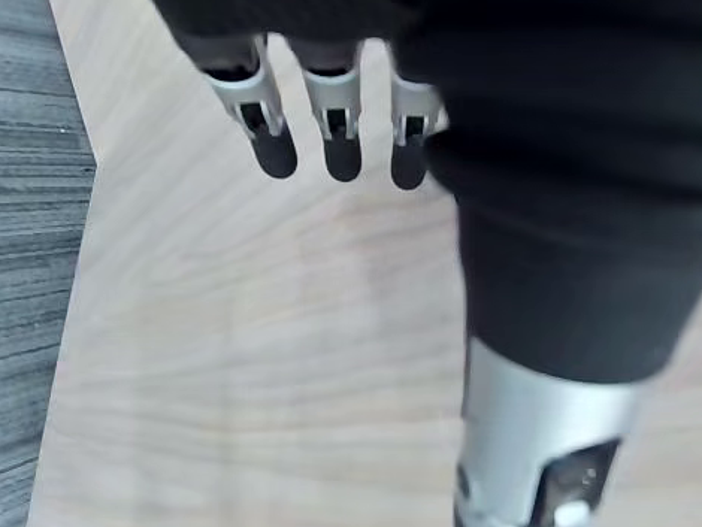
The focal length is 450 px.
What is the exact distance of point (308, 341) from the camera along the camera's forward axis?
0.938ft

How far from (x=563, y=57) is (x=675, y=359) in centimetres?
15.6

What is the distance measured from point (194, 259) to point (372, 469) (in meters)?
0.24

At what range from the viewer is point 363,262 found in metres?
0.26

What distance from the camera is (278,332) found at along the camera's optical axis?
0.31m

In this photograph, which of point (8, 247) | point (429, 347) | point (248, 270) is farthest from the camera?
point (8, 247)

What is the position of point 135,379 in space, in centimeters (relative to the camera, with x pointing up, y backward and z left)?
(-10.9, -44.6, 20.0)

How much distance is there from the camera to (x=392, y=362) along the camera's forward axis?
0.24 meters

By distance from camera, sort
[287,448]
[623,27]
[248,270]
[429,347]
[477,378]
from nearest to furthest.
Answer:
[623,27] → [477,378] → [429,347] → [287,448] → [248,270]

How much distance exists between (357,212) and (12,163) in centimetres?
53.4

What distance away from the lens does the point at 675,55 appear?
1.43 inches

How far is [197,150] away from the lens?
0.40 meters

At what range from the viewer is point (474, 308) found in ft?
0.19

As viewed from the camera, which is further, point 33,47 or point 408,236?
point 33,47

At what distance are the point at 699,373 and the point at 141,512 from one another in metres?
0.45

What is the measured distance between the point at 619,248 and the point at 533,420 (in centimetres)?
2.4

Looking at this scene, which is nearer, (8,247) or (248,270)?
(248,270)

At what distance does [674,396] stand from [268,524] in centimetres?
25.8

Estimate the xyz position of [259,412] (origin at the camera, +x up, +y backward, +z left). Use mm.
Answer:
(-102, -315, 62)

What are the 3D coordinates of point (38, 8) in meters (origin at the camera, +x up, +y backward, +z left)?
(0.344, -0.672, 0.418)

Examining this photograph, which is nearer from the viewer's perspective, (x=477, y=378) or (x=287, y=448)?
(x=477, y=378)

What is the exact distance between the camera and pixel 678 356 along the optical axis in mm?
150

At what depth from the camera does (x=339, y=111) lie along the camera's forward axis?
0.13 meters
